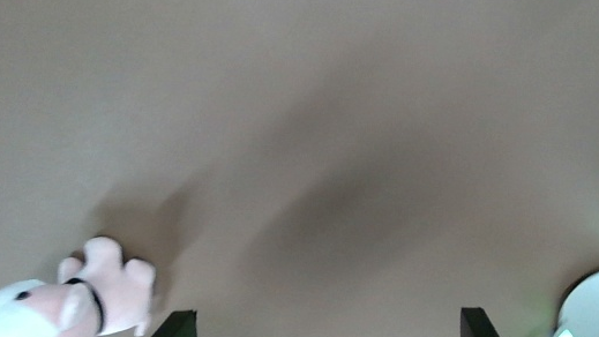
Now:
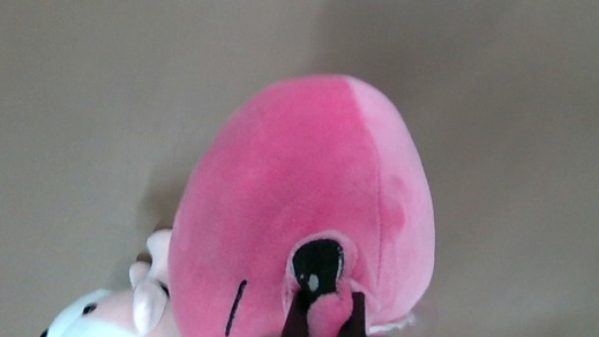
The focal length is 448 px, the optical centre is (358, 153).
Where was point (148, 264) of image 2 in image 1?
[81, 263]
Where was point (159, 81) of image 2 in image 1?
[143, 121]
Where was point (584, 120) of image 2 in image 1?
[469, 244]
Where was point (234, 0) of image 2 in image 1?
[224, 81]
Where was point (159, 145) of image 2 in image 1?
[125, 169]
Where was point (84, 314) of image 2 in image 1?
[17, 299]
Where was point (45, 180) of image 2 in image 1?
[14, 169]
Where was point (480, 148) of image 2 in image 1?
[385, 243]
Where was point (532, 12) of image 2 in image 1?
[449, 155]
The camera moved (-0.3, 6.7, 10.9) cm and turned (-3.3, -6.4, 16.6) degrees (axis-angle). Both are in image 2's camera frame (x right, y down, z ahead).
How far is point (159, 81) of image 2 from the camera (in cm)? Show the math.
Match in image 1: (143, 121)
Lens distortion: small
Corrected for the turn = (143, 121) rotated by (3.3, 6.4, -16.6) degrees = (197, 151)
Disparity in y = 151 - 81 = 70 px
Pixels from centre = 151 - 153 = -2 px
Depth = (focal length × move down - pixels from centre × move ahead) / disparity = (448 × 6.7 - (-2) × 10.9) / 70 = (3001.6 - (-21.8)) / 70 = 3023.4 / 70 = 43.2 cm
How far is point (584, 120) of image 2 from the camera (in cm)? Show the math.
Match in image 1: (469, 244)
Lens distortion: small
Corrected for the turn = (469, 244) rotated by (3.3, 6.4, -16.6) degrees = (541, 177)
Disparity in y = 177 - 120 = 57 px
Pixels from centre = 177 - 153 = 24 px
Depth = (focal length × move down - pixels from centre × move ahead) / disparity = (448 × 6.7 - 24 × 10.9) / 57 = (3001.6 - 261.6) / 57 = 2740 / 57 = 48.1 cm
